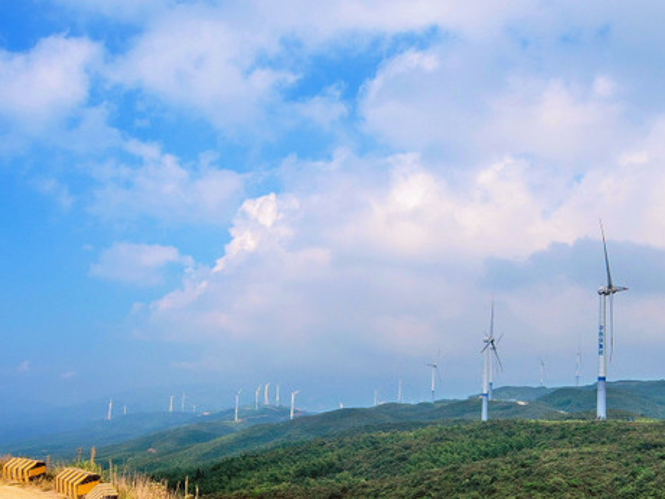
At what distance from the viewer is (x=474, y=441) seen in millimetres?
71166

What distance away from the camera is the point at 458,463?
62819mm

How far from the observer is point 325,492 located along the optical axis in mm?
57290

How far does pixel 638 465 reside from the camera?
49.4 metres

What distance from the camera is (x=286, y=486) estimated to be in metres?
63.0

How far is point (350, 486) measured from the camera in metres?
59.6

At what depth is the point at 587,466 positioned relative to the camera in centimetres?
5114

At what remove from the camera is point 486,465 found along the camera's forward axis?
57.1 metres
